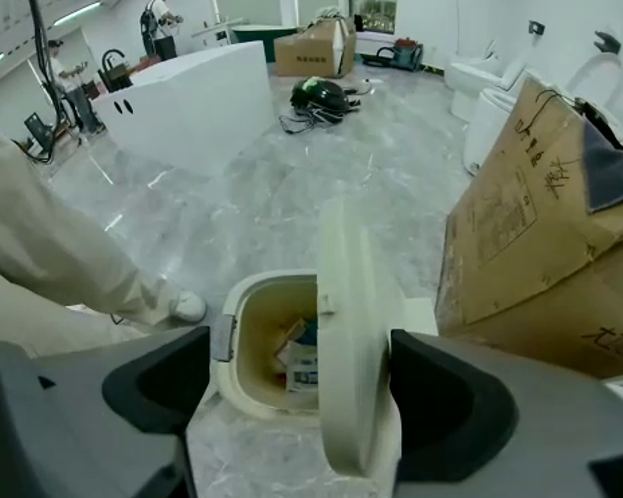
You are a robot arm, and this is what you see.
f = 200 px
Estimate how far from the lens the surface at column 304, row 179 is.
38.3 inches
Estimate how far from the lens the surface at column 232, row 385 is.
9.2 inches
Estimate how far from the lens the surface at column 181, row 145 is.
34.8 inches
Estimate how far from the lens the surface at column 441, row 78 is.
78.8 inches
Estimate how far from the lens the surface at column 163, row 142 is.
36.8 inches
